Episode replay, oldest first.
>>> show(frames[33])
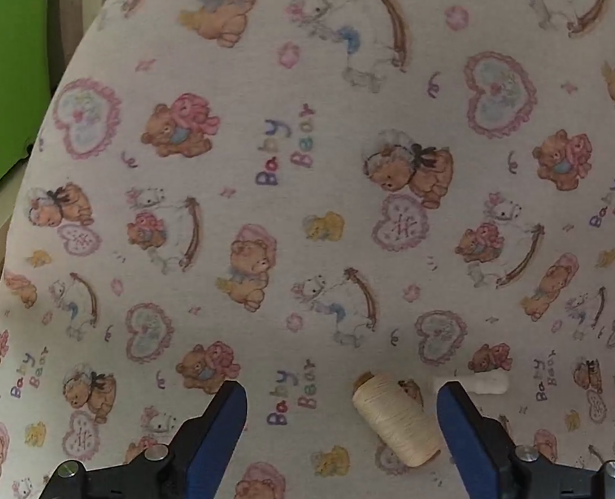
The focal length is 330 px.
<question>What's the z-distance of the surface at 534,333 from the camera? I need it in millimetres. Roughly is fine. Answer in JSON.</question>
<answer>{"value_mm": 170}</answer>
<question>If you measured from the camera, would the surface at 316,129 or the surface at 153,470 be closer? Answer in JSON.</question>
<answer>{"value": "surface at 153,470"}</answer>
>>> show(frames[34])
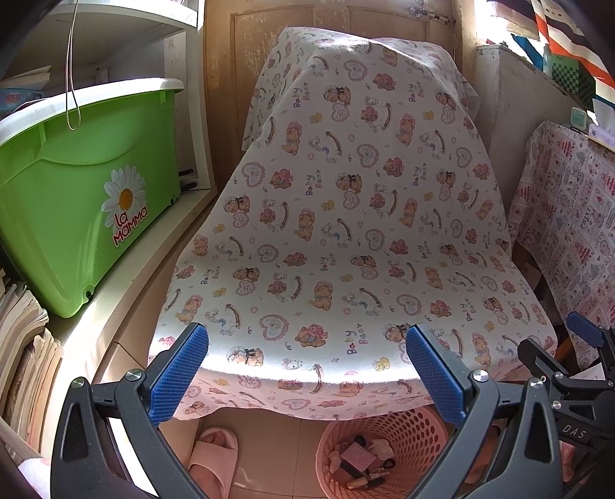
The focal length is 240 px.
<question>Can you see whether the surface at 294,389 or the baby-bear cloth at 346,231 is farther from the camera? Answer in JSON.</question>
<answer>{"value": "baby-bear cloth at 346,231"}</answer>
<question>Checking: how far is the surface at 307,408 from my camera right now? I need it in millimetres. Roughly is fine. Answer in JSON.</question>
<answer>{"value_mm": 249}</answer>
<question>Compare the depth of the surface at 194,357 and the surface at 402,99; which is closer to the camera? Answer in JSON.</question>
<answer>{"value": "surface at 194,357"}</answer>
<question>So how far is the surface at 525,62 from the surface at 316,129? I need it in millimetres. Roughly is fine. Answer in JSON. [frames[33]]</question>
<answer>{"value_mm": 90}</answer>
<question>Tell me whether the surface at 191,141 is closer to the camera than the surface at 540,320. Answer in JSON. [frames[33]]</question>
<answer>{"value": true}</answer>
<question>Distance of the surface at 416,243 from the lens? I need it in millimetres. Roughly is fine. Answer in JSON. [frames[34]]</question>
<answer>{"value_mm": 370}</answer>
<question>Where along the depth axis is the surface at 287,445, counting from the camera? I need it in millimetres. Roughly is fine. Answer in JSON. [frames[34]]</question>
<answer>{"value_mm": 445}</answer>
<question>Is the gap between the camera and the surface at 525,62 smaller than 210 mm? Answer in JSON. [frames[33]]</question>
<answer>{"value": true}</answer>
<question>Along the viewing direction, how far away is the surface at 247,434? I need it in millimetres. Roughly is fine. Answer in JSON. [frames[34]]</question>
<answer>{"value_mm": 463}</answer>
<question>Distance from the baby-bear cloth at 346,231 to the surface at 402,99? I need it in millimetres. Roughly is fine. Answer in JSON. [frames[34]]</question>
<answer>{"value_mm": 224}</answer>
